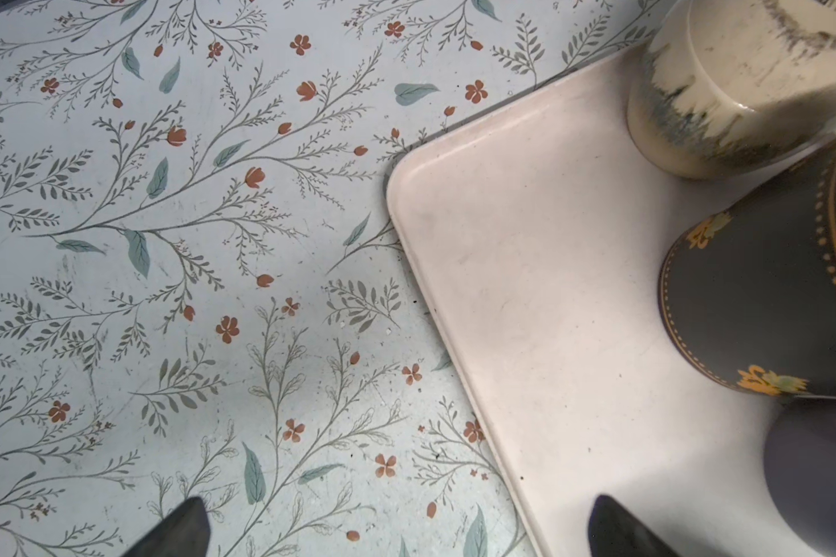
Which half of the photo, left or right, would you crop off to keep the cream mug at (767, 55)?
left

To keep clear of the black mug at (802, 283), should the operator jog the gripper to the right or left, as seen in the camera image?
left

If the hand sits mid-frame, which side of it, left or right, has less room to spare because of the cream mug at (767, 55)?
right

If this photo were mirrored horizontally, on which side of the black mug at (802, 283) would the gripper appear, right or left?
right

If the items were listed from top to bottom as they appear in the image, would the cream mug at (767, 55) come after the black mug at (802, 283)?
no

